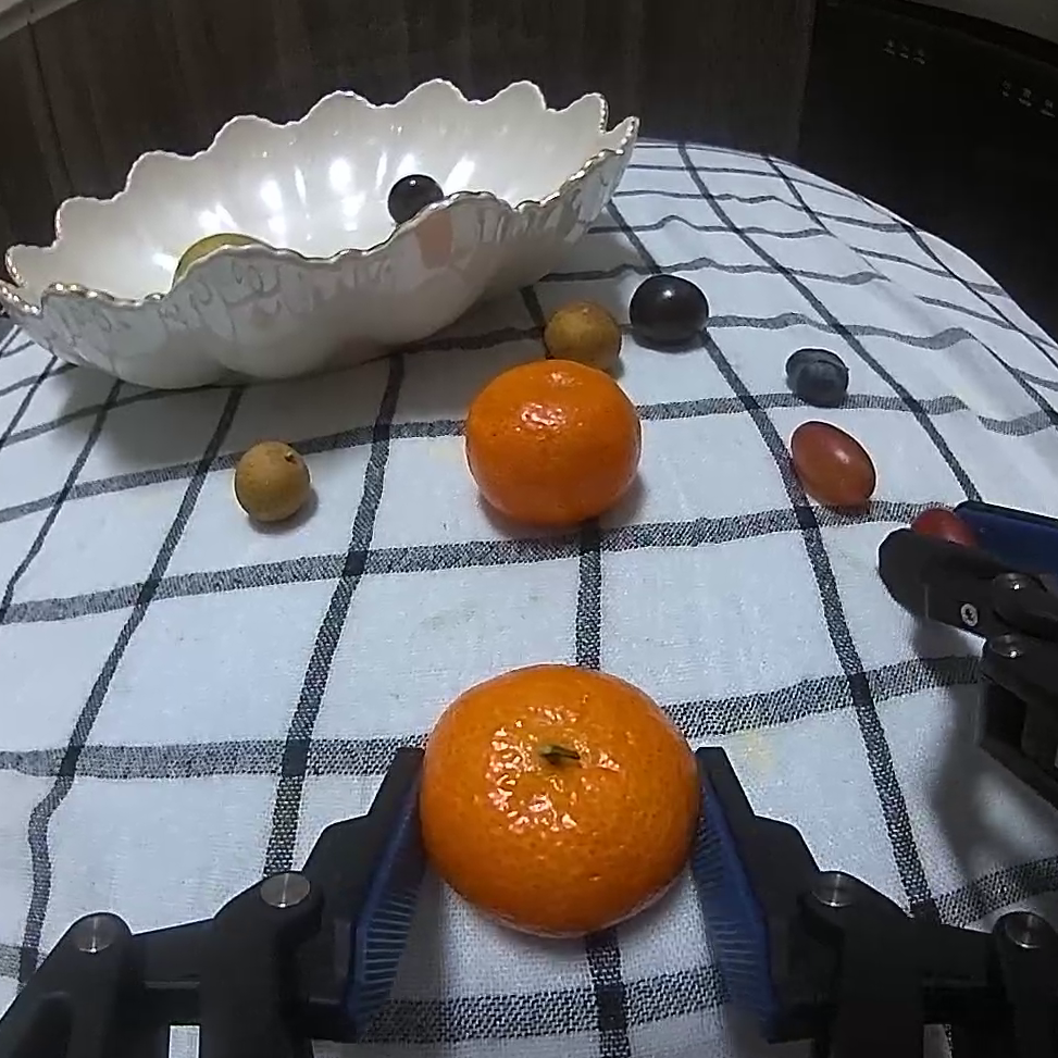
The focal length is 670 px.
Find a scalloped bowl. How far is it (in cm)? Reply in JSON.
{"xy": [334, 288], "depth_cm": 16.4}
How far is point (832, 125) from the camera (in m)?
0.651
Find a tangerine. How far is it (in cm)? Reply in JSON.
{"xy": [557, 784], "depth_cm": 9.1}
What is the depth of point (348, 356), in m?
0.212
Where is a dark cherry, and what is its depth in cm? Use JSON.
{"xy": [666, 313], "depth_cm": 21.7}
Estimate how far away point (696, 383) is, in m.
0.213
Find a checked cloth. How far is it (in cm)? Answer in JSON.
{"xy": [74, 691], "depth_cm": 14.0}
